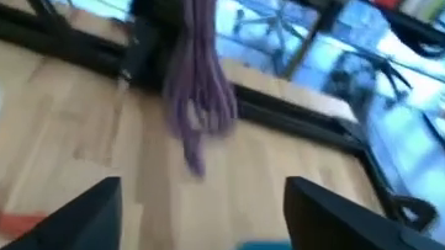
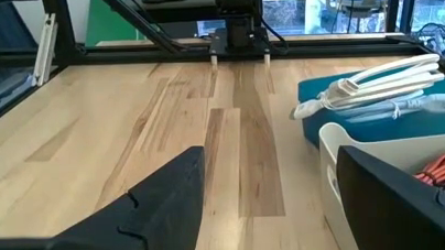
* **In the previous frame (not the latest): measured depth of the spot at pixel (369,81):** 312 centimeters
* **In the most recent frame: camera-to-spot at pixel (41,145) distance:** 47 centimeters
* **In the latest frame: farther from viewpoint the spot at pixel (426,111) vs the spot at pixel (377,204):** the spot at pixel (426,111)
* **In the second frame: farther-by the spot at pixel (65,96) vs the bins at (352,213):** 51 centimeters
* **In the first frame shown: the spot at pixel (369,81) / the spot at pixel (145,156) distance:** 290 centimeters
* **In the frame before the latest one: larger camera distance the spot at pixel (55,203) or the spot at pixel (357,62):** the spot at pixel (357,62)
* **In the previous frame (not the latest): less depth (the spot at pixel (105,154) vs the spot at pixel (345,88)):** the spot at pixel (105,154)
